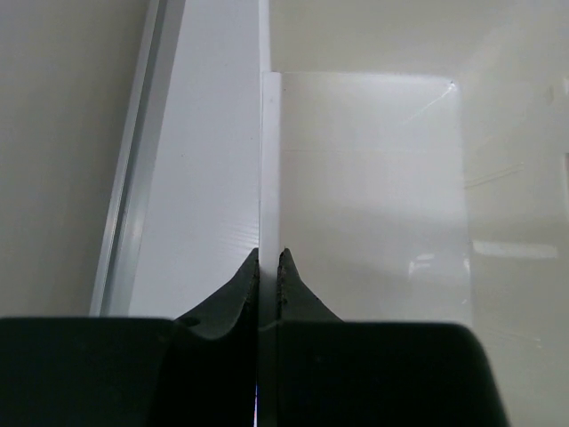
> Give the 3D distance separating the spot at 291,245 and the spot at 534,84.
6.4 inches.
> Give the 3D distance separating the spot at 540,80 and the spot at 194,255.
9.3 inches.
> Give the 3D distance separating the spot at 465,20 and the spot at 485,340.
7.6 inches.
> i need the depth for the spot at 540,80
7.2 inches.
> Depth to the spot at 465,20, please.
8.0 inches.
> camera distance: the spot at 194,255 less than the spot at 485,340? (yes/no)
No.
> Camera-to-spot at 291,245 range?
8.7 inches.
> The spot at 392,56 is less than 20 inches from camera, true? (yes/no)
Yes.
